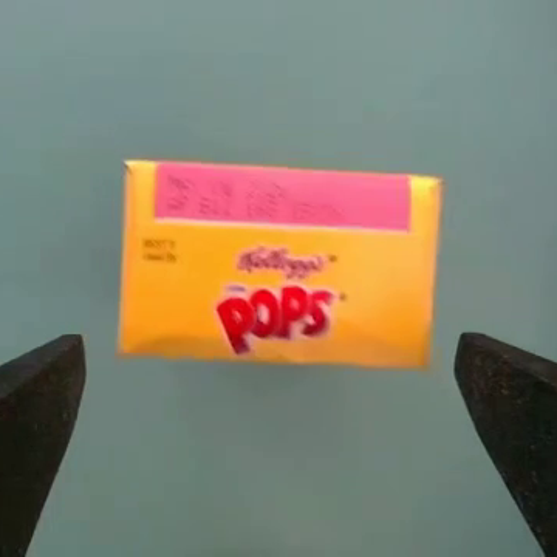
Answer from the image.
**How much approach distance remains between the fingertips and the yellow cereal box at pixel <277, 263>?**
0.011 m

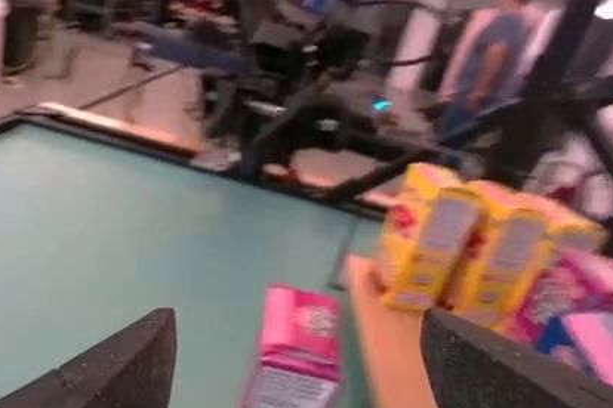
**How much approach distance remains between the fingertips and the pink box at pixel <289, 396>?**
0.091 m

